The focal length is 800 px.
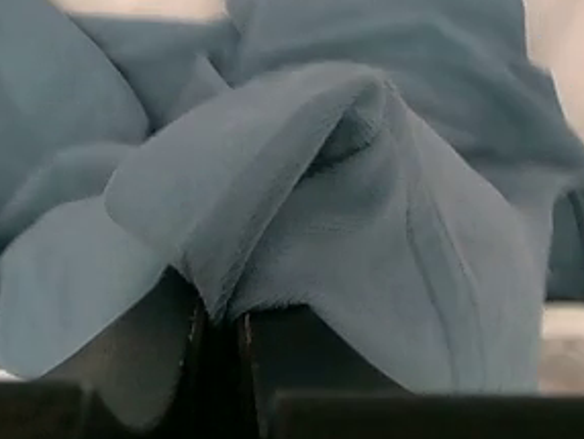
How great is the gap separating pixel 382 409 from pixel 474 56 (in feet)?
1.41

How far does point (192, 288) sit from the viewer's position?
106 millimetres

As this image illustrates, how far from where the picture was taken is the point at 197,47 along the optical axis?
0.47 meters

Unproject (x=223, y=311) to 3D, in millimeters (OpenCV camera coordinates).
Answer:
(-9, 11, 101)

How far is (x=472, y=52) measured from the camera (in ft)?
1.45

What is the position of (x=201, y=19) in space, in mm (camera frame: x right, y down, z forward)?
(-55, -122, 475)

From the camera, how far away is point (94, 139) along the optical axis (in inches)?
17.40

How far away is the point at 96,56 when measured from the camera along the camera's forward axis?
1.507 ft

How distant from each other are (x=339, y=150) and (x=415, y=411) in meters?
0.09

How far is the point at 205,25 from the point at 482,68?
163 millimetres

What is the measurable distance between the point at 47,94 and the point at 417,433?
458 millimetres

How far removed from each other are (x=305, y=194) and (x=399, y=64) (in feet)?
1.14

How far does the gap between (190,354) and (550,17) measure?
1.438ft

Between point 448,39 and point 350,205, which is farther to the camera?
point 448,39

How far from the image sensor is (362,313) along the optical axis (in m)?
0.11

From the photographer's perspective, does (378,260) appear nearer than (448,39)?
Yes

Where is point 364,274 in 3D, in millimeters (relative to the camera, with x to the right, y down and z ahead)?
(10, 8, 116)

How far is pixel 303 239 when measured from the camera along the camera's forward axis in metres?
0.11

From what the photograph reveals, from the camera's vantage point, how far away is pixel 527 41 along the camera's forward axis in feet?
1.53

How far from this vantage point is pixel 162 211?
0.375ft
